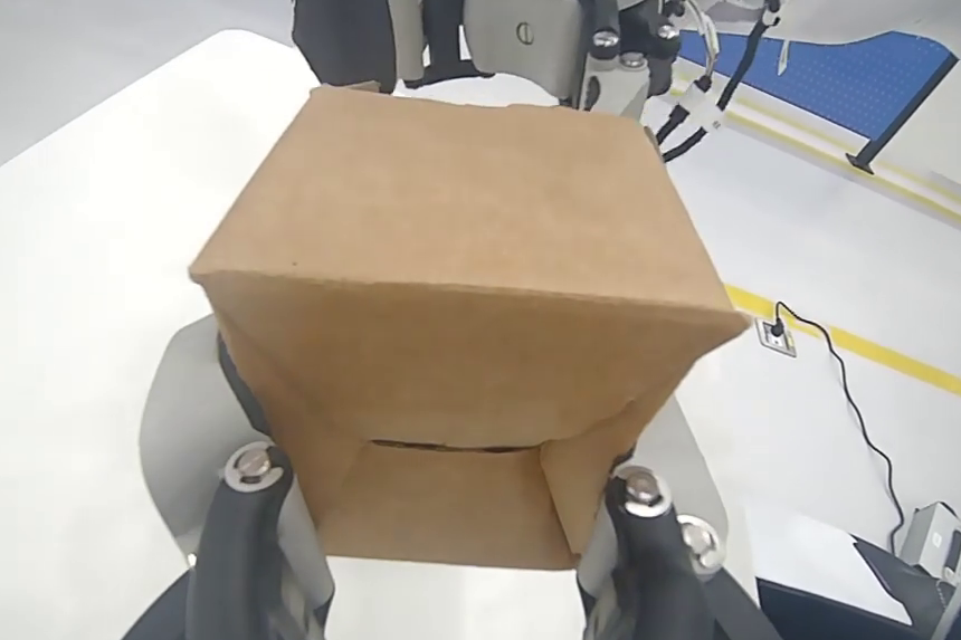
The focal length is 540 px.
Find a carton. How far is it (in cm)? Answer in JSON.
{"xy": [448, 228], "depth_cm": 8.2}
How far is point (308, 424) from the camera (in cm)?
9.9
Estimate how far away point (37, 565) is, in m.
0.234
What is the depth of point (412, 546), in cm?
11.3
